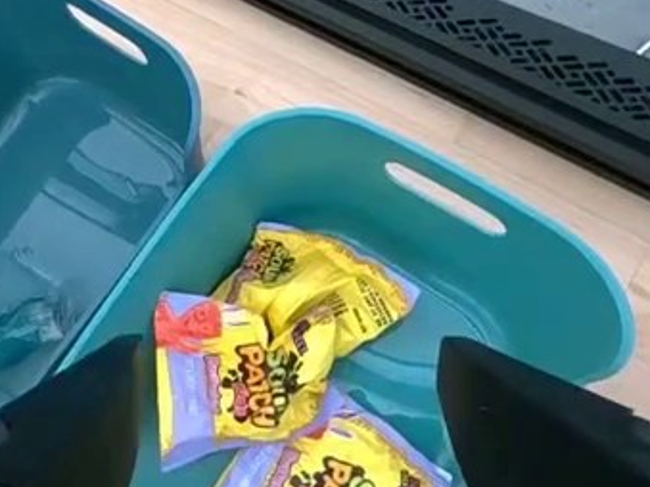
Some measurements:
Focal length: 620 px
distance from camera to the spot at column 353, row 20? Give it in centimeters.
30 centimeters
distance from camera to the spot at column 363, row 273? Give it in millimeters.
260 millimeters
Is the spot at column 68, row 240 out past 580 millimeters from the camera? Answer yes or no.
no
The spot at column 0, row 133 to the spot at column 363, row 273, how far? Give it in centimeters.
20 centimeters
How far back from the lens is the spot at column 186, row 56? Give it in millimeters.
315 millimeters
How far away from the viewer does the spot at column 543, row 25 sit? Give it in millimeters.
612 millimeters
